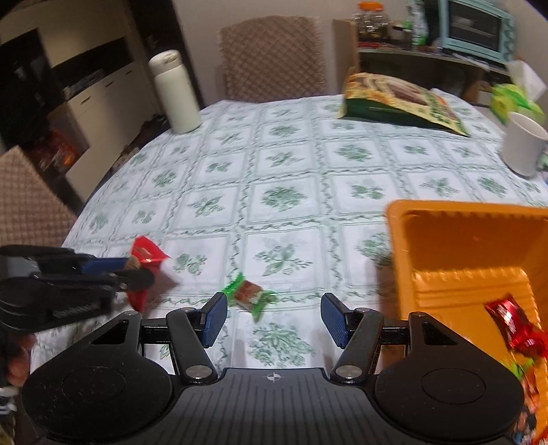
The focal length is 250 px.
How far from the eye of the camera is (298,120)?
1.410ft

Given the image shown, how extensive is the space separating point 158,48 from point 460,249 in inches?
127.24

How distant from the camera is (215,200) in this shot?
0.321m

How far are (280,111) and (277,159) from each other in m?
0.183

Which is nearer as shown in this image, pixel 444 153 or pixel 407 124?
pixel 444 153

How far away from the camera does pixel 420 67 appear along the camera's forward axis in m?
0.945

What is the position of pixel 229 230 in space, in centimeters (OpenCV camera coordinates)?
(-4.9, -0.7, 28.2)

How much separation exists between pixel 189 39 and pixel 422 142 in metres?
1.246

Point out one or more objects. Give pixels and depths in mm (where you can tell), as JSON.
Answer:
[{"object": "table", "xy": [290, 164], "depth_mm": 344}, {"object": "wooden shelf", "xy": [404, 53], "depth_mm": 665}, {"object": "tray", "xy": [465, 246], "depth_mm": 179}, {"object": "toaster oven", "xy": [476, 29]}, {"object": "quilted brown chair", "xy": [272, 56], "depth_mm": 871}, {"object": "wrapped candy", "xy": [248, 292], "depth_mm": 214}]

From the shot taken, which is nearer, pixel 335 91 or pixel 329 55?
pixel 329 55

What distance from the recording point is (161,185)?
0.376 meters

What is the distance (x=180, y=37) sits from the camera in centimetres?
200.6

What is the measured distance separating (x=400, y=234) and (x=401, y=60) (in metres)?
1.334

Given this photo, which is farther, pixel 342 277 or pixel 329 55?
pixel 329 55

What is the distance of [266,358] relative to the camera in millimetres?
187

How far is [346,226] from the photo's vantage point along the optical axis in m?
0.256

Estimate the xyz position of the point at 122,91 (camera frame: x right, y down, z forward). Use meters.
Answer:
(-1.542, -1.482, 1.965)

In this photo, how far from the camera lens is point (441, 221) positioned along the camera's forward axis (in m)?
0.172
